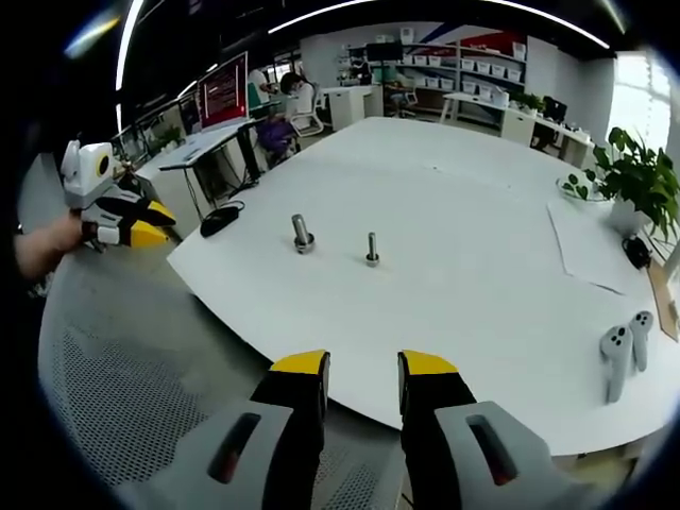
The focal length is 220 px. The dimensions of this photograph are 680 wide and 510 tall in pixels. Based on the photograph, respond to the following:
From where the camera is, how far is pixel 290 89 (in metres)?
2.050

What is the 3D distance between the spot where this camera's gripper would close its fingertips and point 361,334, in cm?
14.9

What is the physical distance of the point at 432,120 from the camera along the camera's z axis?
3809mm

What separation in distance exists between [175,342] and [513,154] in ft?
3.829

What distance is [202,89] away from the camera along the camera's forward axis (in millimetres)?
559

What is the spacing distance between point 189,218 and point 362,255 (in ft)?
6.911

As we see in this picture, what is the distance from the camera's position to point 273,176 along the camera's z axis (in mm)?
628

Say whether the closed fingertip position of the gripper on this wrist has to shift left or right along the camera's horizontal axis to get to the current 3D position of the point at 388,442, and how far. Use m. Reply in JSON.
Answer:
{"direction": "right", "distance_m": 0.024}

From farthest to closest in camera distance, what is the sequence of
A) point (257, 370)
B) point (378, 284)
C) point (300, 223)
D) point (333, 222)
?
point (333, 222) > point (300, 223) > point (378, 284) > point (257, 370)

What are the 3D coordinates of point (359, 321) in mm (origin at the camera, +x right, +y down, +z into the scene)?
(7, 87, 283)

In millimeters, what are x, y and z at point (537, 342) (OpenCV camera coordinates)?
(254, 123, 217)

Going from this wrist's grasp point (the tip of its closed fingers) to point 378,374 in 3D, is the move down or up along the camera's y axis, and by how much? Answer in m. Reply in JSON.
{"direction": "down", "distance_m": 0.083}

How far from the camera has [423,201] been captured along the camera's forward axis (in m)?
0.457

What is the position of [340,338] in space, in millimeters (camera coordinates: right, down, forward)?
(-17, 106, 269)

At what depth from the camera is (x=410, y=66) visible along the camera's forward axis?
3.861 meters

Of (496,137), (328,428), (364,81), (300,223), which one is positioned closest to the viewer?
(328,428)

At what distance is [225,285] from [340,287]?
0.206 m

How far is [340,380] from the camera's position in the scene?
23.0 cm

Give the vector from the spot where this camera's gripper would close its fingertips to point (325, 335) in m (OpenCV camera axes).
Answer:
(-0.047, 0.048, 0.145)

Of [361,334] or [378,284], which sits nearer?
[361,334]

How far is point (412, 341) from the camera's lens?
25.5cm

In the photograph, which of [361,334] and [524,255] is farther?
[524,255]

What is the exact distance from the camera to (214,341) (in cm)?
27.8

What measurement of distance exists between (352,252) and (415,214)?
0.157 metres

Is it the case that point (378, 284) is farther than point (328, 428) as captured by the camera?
Yes

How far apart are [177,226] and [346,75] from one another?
15.538 ft

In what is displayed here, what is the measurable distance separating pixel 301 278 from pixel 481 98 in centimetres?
341.3
